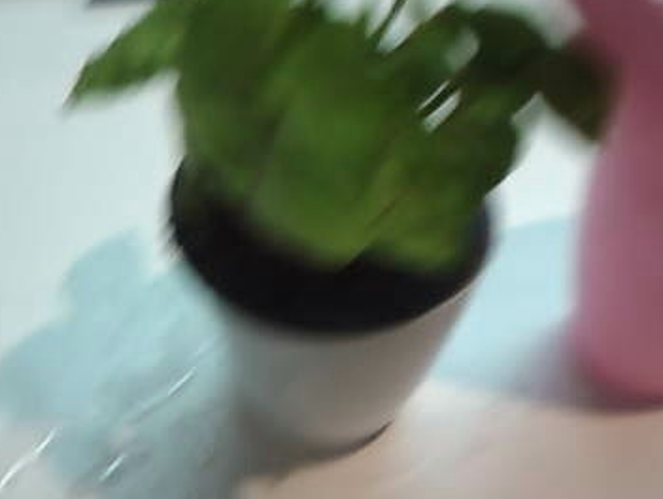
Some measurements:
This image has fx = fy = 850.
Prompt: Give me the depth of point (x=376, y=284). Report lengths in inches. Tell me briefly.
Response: Roughly 13 inches.

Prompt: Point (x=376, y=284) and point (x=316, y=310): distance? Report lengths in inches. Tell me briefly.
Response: 1 inch

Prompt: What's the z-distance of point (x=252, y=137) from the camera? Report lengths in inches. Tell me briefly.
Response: It's 9 inches away.

